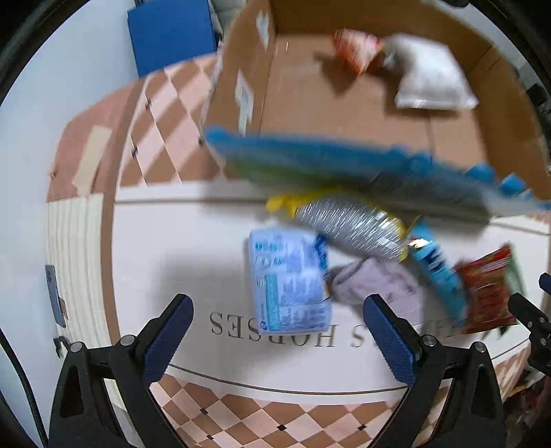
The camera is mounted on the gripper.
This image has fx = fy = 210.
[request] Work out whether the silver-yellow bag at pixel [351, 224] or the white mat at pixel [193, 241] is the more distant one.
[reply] the white mat
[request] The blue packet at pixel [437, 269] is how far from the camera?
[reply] 15.9 centimetres
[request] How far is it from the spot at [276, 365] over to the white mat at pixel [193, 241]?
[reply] 16.7 centimetres
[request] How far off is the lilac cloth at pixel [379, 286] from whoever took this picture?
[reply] 17.0 centimetres
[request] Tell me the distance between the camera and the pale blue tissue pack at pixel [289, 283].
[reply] 17.3 centimetres
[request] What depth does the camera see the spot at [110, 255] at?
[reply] 23.9 centimetres
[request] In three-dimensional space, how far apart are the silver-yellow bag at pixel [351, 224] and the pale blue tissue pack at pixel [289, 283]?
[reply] 7.0 centimetres
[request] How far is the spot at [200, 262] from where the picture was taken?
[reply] 21.8 centimetres
